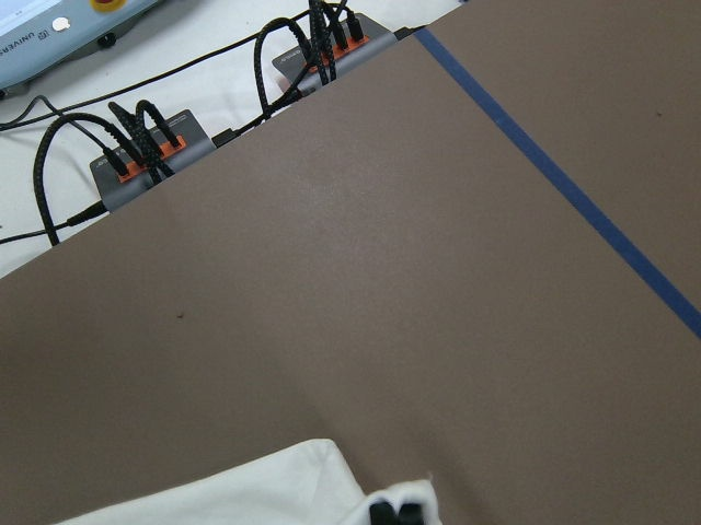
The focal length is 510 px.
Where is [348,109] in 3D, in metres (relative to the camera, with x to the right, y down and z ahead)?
(-0.002, -0.093, 0.311)

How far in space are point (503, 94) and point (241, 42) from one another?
10.59 inches

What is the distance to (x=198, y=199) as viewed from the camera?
29.5 cm

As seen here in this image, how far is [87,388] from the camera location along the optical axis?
26.0 cm

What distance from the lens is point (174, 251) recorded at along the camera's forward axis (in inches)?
11.20

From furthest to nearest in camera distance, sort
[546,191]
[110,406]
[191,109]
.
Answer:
1. [191,109]
2. [546,191]
3. [110,406]

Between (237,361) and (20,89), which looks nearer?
(237,361)

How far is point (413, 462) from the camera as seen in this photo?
0.237 meters

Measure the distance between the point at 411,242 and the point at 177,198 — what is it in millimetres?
138

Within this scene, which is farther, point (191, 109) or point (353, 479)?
point (191, 109)

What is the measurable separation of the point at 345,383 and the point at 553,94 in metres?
0.211

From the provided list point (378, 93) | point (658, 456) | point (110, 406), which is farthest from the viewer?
point (378, 93)

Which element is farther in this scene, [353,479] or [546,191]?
[546,191]

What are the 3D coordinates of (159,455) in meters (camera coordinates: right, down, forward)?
(-0.094, 0.095, 0.246)

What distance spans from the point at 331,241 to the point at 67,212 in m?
0.261

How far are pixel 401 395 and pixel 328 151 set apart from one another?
5.78 inches

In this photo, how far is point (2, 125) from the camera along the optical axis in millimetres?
447

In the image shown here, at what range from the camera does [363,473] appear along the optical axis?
237 millimetres

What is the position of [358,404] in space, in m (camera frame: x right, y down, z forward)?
(0.003, 0.070, 0.249)

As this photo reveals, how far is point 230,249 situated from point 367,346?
3.69 inches

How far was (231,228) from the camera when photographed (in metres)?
0.288

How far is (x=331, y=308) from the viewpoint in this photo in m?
0.267

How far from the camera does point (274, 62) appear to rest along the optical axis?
1.436ft
